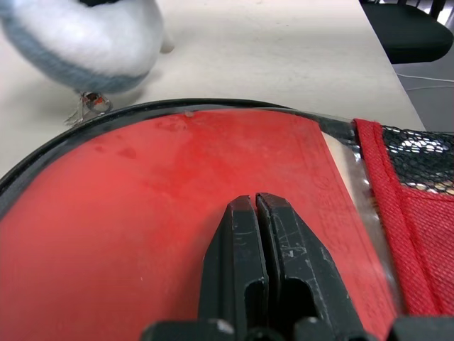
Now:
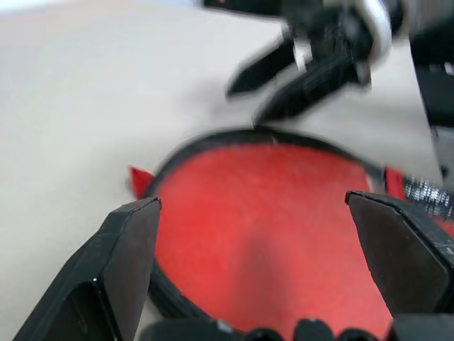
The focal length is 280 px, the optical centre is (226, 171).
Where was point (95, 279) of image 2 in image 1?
on the gripper
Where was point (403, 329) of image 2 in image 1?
on the gripper
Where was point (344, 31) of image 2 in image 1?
out of view
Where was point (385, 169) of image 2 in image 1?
[355, 122]
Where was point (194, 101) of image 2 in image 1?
hidden
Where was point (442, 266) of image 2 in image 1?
on the gripper
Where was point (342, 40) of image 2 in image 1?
out of view
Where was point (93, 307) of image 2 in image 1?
on the gripper
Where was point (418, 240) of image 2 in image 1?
on the gripper
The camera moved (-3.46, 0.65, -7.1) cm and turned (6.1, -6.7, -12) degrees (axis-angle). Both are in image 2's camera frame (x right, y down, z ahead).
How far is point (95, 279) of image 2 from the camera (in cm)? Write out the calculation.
In image 1: it moves with the camera, so can't triangulate
Estimated depth ~ 5.7 cm
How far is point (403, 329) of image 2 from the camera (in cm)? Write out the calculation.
In image 1: it moves with the camera, so can't triangulate
Estimated depth ~ 4.4 cm
